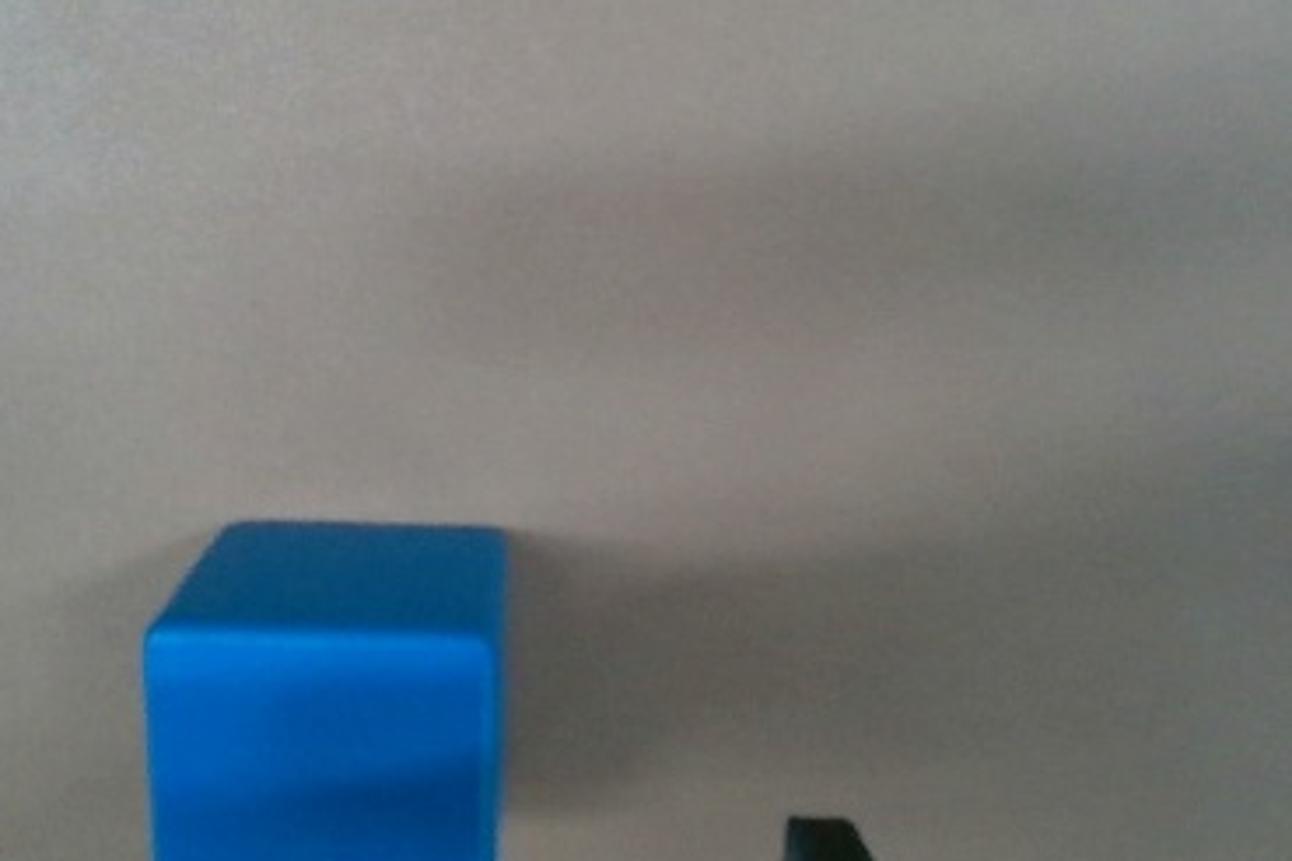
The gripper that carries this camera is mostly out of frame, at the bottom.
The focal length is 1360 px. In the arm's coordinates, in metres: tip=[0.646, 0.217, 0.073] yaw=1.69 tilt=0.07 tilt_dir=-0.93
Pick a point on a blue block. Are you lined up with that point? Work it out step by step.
Blue block: at (330, 726)
Going straight down, the gripper lands at: (420, 756)
Error right in the image ≈ -0.013 m
Error up in the image ≈ 0.005 m
Image right, in the arm's axes = (cos(yaw), sin(yaw)) = (cos(1.69), sin(1.69)) = (-0.119, 0.993)
Image up, in the arm's axes = (-sin(yaw), cos(yaw)) = (-0.993, -0.119)
Move = error right · image right + error up · image up = -0.013 · (-0.119, 0.993) + 0.005 · (-0.993, -0.119) = (-0.003, -0.014) m
Target = tip + move = (0.646, 0.217) + (-0.003, -0.014) = (0.643, 0.203) m
Distance to move = √((-0.003)² + (-0.014)²) = 0.014 m
Lined up (within 0.02 m)? 0.014 < 0.02, so yes
